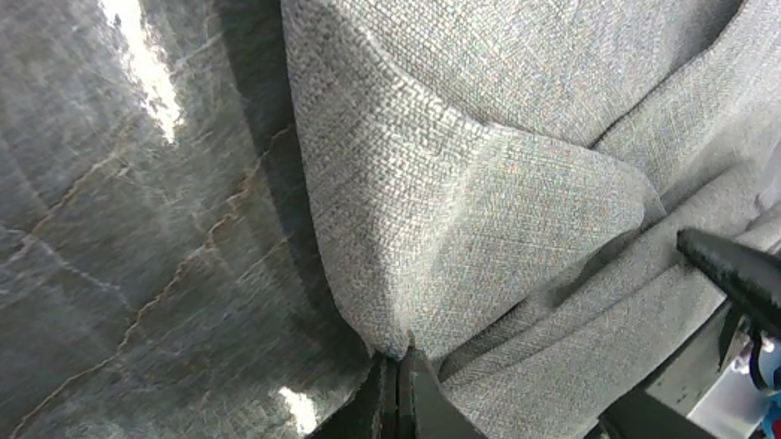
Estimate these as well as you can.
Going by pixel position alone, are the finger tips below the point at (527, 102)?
yes
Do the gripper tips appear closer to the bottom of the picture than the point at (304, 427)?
no
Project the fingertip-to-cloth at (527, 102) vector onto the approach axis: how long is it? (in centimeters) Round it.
4
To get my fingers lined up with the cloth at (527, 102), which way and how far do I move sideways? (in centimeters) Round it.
right: 3
